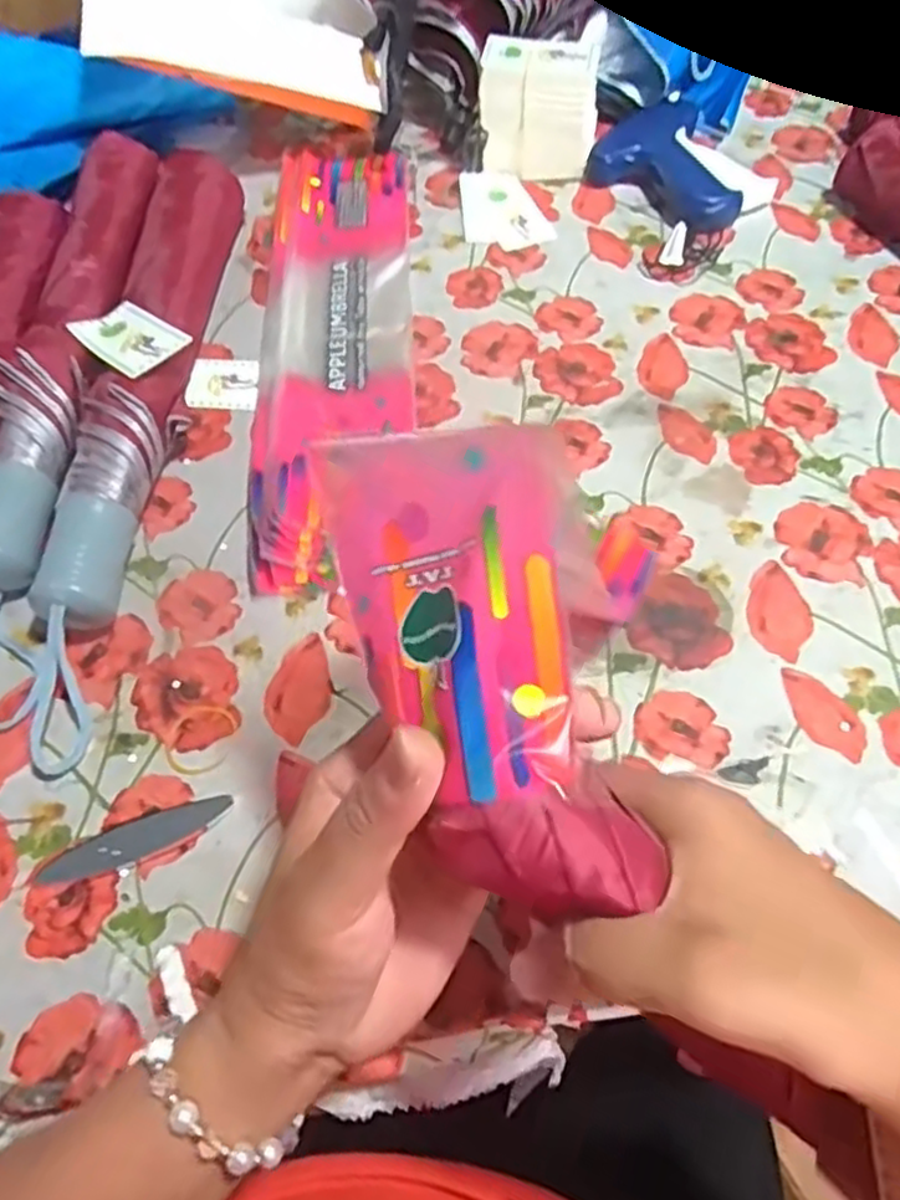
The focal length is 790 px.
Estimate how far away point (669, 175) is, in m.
0.549
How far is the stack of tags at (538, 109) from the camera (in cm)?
55.6
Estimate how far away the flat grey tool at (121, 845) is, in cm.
33.0
